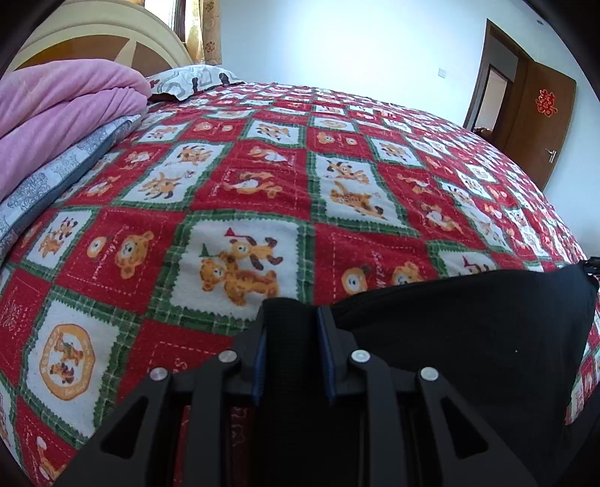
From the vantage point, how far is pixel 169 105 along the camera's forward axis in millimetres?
455

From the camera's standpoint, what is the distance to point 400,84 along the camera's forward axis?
1483mm

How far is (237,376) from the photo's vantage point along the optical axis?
0.223 feet

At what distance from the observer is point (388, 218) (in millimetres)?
186

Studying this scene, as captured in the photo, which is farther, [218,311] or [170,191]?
[170,191]

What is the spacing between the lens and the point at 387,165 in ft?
0.91

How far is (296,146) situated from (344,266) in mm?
206

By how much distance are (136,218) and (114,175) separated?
0.13 meters

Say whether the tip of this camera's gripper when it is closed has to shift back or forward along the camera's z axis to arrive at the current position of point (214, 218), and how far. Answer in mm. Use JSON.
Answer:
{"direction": "forward", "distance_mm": 26}

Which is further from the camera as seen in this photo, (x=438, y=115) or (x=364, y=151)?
(x=438, y=115)

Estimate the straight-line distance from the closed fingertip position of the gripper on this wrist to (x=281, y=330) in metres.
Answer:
0.03

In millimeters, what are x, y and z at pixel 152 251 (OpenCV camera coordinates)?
(-93, -3, 132)

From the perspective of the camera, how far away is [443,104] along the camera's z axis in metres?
1.53

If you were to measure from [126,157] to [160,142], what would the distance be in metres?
0.06

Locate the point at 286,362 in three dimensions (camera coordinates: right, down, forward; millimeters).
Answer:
(-3, 46, 93)

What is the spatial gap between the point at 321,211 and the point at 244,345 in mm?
125

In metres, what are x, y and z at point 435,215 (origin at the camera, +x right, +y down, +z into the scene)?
(0.150, -0.043, 0.206)

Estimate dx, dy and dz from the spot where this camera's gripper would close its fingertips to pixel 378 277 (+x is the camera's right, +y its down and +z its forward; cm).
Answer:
(5.4, -2.2, 0.8)

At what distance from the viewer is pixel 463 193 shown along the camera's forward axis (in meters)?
0.28

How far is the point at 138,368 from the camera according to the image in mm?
83

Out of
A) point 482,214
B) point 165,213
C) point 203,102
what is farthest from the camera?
point 203,102

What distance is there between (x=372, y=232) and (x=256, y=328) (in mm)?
119

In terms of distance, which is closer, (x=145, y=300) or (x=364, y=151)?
(x=145, y=300)

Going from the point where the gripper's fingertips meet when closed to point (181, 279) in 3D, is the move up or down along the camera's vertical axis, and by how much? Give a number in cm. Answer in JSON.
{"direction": "up", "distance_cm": 2.1}

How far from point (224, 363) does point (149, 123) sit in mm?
490

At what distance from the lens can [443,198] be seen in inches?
9.37

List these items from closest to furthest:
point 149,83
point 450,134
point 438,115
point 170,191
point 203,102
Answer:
point 170,191 < point 149,83 < point 203,102 < point 450,134 < point 438,115
